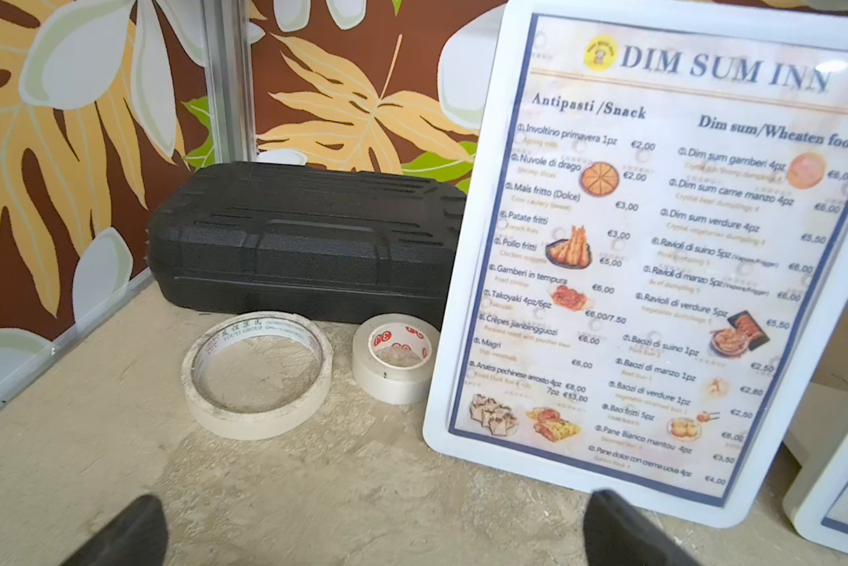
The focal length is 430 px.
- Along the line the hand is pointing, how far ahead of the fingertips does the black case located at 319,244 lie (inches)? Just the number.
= 8.1
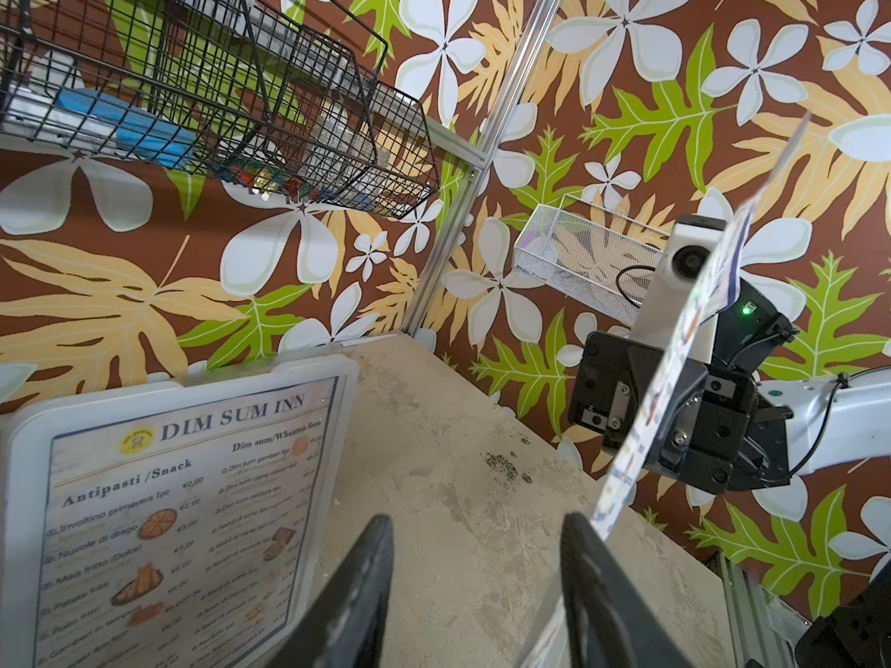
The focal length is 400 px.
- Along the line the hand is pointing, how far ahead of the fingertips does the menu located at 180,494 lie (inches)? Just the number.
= 3.2
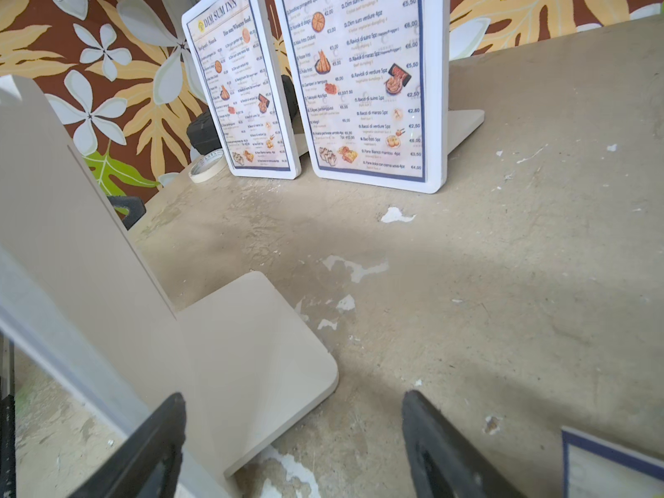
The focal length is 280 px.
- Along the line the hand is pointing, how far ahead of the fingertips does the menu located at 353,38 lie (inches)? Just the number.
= 9.1
